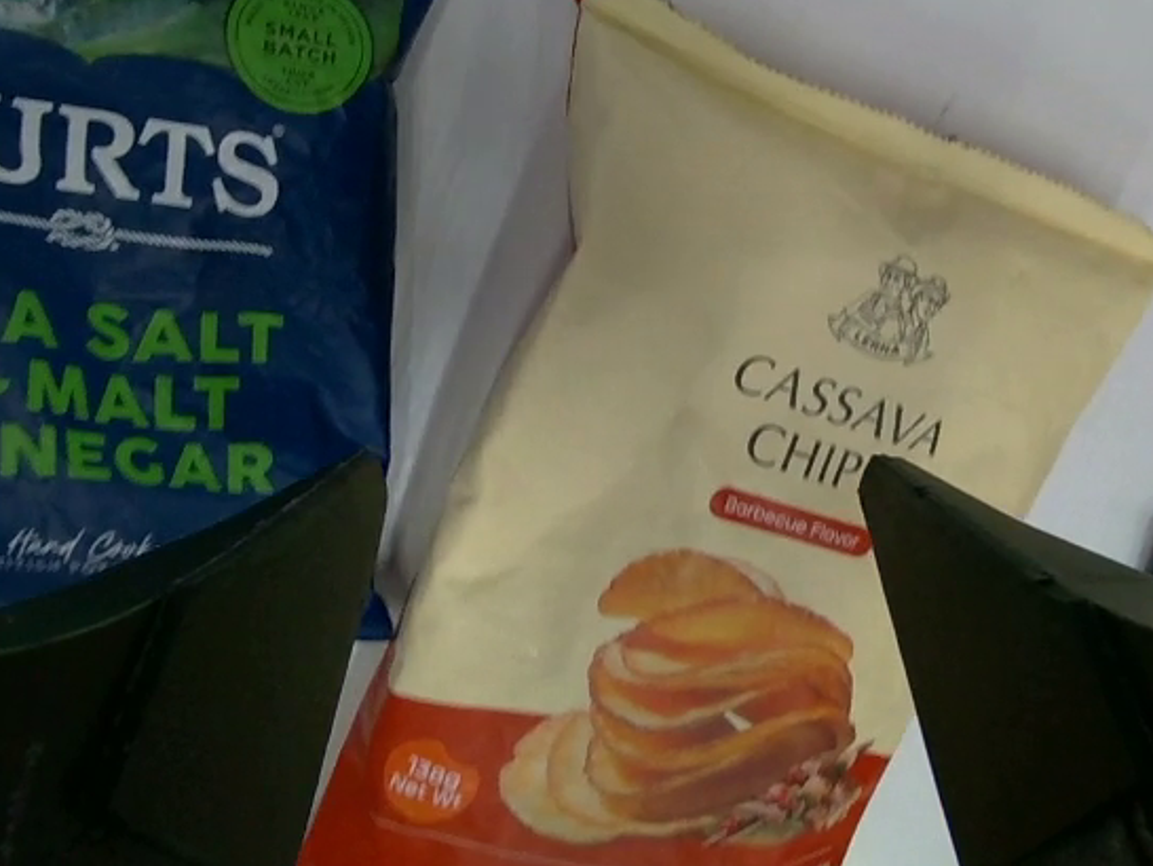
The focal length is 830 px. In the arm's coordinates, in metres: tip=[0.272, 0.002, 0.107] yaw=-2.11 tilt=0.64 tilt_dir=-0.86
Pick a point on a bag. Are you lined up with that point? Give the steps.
Bag: pixel (186, 34)
Where the gripper would land, going straight down: (577, 389)
Offset right in the image ≈ -0.083 m
Offset up in the image ≈ 0.081 m
Image right, in the arm's axes = (cos(yaw), sin(yaw)) = (cos(-2.11), sin(-2.11)) = (-0.513, -0.858)
Image up, in the arm's axes = (-sin(yaw), cos(yaw)) = (0.858, -0.513)
Move = offset right * image right + offset up * image up = -0.083 * (-0.513, -0.858) + 0.081 * (0.858, -0.513) = (0.112, 0.030) m
Goal = tip + move = (0.272, 0.002) + (0.112, 0.030) = (0.384, 0.032) m
Distance to move = sqrt(0.112^2 + 0.030^2) = 0.116 m
Lined up (within 0.02 m)? 0.116 >= 0.02, so no
